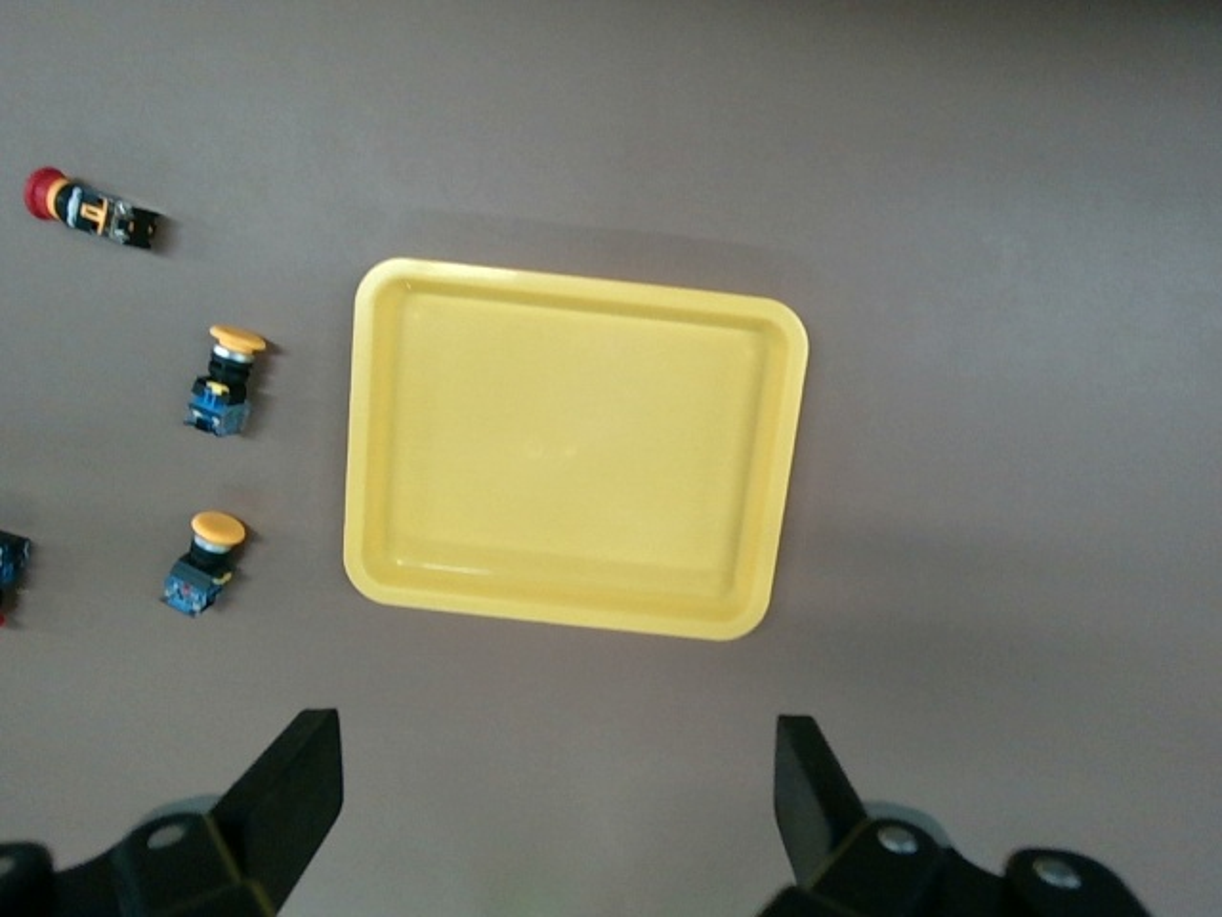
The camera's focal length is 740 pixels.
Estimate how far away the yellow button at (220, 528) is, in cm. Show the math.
Physical size ≈ 4.2 cm
Edge pixels: (191, 521), (245, 535)
Apparent size = √((245 − 191)² + (535 − 521)²) = 56 px
Distance = focal length × physical size / apparent size = 740 × 4.2 / 56 = 55.5 cm
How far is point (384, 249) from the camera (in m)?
0.566
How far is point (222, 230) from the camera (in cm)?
56.5
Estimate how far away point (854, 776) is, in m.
0.638
